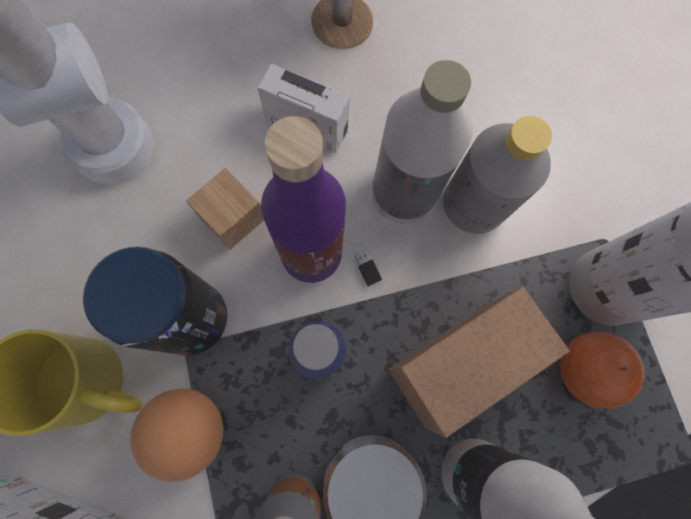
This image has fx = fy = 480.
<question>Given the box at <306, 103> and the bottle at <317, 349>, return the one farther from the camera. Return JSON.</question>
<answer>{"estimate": "box"}</answer>
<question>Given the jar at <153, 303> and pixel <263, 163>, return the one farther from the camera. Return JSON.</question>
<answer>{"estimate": "pixel <263, 163>"}</answer>
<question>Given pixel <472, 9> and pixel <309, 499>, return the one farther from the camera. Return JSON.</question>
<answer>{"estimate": "pixel <472, 9>"}</answer>
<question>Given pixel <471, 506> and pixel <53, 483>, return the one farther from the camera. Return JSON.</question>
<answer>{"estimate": "pixel <53, 483>"}</answer>
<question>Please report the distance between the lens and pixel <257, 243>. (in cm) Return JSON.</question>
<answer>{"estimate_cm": 47.7}</answer>
